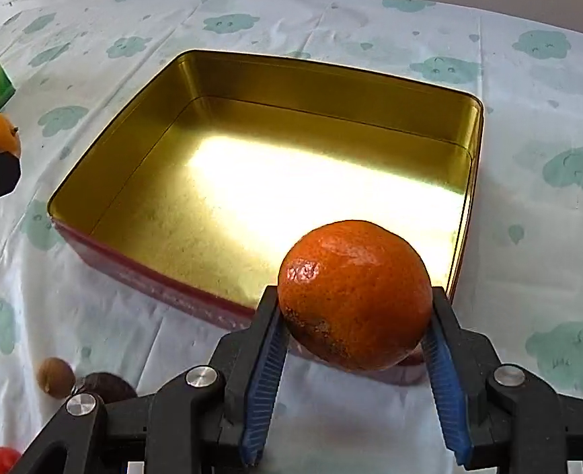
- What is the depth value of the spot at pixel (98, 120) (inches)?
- 13.7 inches
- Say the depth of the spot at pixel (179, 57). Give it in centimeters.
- 29.9 centimeters
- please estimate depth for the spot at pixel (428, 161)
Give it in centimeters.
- 27.1 centimeters
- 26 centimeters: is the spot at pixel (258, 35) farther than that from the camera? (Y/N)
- Y
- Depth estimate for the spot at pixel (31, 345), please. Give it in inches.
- 9.1 inches
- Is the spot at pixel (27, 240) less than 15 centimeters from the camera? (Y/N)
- N
